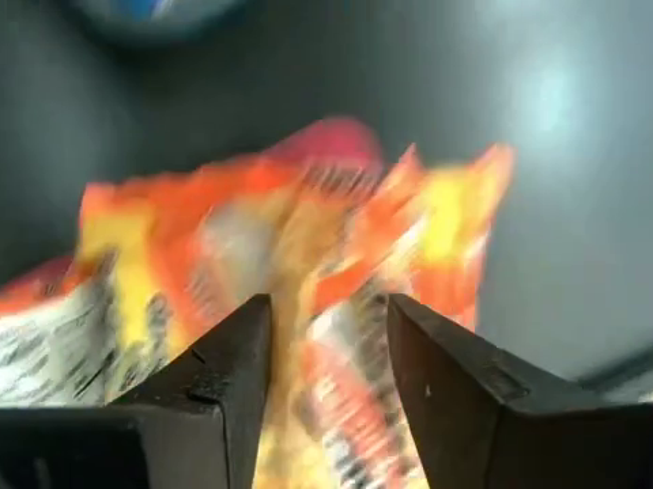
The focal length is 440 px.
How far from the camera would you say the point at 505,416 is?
0.059 m

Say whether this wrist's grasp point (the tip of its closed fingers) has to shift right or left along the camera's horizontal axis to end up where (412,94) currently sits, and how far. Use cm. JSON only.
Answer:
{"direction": "right", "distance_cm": 4.7}

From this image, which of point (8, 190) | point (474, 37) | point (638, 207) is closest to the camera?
point (8, 190)

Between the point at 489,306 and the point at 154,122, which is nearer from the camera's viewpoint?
the point at 154,122

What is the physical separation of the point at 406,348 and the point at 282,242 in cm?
4.3

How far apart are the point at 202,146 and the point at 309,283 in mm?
138

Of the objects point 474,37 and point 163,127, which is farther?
point 474,37

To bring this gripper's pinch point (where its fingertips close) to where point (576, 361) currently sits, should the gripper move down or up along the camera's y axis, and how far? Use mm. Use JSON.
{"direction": "down", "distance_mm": 69}

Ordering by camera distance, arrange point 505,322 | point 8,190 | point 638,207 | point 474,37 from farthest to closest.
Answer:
point 638,207 > point 505,322 > point 474,37 > point 8,190

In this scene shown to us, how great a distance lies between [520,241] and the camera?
1.007ft

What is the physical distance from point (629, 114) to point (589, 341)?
0.558 ft

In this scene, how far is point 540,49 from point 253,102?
19.9 centimetres

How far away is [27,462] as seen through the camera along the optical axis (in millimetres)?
33

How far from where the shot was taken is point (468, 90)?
0.915 feet

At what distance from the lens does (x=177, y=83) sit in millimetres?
212

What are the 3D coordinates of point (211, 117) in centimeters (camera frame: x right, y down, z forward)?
(-5.8, -6.4, 22.0)

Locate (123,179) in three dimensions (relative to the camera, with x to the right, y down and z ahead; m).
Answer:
(-0.097, -0.031, 0.206)

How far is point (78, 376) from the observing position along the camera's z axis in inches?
5.06

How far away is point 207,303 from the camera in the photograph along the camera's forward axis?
12.1 centimetres

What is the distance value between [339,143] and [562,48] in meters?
0.178

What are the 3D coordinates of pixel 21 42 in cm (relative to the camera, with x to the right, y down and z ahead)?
(-13.4, -8.9, 18.4)

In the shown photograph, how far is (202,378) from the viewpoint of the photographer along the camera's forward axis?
65mm

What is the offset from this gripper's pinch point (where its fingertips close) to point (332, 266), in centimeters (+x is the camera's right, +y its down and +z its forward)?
(-0.2, -1.3, 0.1)

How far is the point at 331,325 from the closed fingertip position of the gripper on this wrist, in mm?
3

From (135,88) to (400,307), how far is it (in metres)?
0.174

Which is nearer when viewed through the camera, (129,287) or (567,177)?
(129,287)

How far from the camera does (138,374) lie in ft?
0.407
